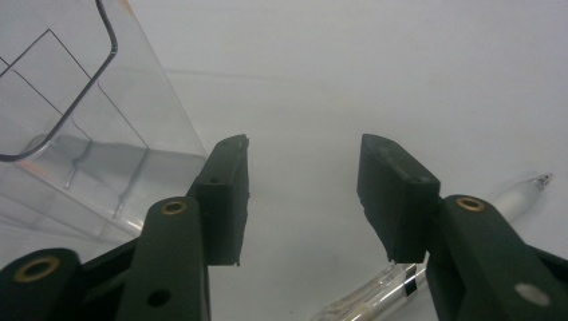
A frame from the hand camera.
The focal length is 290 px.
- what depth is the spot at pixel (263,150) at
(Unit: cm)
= 17.3
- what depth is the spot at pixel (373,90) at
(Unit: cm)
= 19.2
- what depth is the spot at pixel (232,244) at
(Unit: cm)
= 8.2
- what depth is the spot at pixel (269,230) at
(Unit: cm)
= 14.5
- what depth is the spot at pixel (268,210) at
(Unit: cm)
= 15.2
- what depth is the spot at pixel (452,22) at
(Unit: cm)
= 22.6
